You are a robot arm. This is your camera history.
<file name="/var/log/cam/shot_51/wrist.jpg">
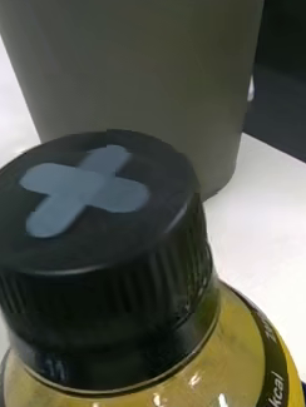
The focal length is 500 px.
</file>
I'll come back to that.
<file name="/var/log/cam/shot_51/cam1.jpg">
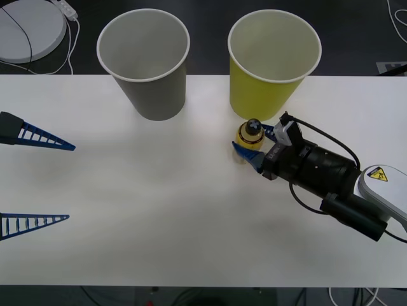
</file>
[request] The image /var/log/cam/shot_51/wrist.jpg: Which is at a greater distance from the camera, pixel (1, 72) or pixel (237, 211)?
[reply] pixel (1, 72)
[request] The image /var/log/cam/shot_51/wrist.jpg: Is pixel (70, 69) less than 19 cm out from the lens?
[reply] no
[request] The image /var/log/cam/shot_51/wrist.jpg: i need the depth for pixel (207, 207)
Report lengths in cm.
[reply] 38.0 cm
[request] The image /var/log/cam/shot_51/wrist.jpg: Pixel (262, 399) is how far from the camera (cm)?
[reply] 9.5 cm
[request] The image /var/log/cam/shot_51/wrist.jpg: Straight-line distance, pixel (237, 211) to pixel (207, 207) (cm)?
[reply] 2.3 cm
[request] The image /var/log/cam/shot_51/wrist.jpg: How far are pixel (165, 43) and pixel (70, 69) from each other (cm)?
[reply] 5.8 cm
